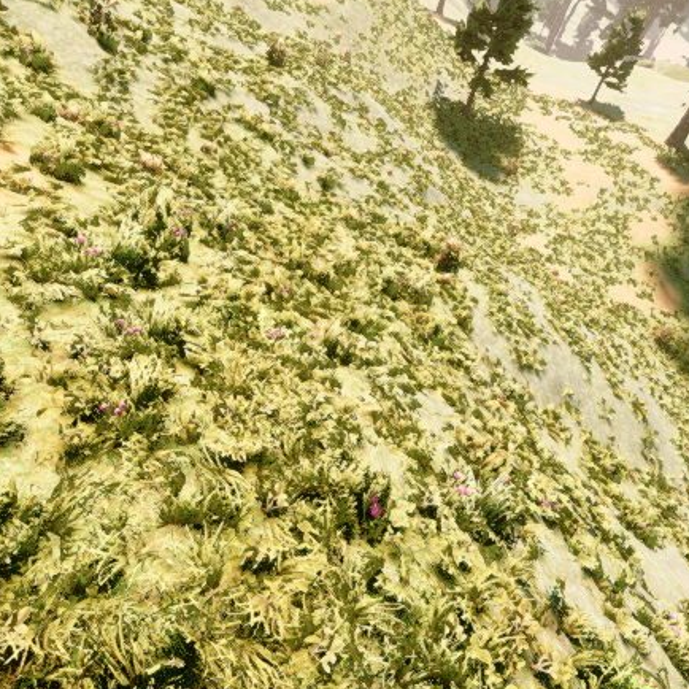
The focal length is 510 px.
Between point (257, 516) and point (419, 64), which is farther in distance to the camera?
point (419, 64)

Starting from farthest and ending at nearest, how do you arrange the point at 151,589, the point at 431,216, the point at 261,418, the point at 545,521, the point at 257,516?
the point at 431,216
the point at 545,521
the point at 261,418
the point at 257,516
the point at 151,589

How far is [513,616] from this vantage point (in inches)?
128

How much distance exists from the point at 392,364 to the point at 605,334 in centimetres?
1350

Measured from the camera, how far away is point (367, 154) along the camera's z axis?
48.7 feet

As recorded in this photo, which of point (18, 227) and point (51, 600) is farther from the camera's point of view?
point (18, 227)

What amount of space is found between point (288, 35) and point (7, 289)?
2121cm

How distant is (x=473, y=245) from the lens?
48.4 feet

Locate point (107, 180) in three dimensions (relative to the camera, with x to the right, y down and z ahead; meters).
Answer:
(-3.01, -2.10, 6.32)

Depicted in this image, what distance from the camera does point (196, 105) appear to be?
414 inches

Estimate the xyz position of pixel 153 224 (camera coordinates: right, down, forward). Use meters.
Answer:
(-2.12, -1.35, 5.57)

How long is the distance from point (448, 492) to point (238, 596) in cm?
220

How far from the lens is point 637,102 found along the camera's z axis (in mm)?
38384

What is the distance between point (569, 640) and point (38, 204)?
5.82 metres

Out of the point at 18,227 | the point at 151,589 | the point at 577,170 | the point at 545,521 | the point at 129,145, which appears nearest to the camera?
the point at 151,589

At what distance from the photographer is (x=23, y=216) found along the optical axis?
4.49m

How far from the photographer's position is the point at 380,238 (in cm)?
1109

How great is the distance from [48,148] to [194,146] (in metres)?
3.99

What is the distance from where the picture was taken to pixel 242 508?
2810mm

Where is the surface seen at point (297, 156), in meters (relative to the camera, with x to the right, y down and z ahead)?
(-1.09, -4.44, 11.55)

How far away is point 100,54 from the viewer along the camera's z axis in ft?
29.5

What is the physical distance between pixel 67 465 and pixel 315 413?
5.17 ft

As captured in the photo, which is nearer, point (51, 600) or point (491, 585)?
point (51, 600)
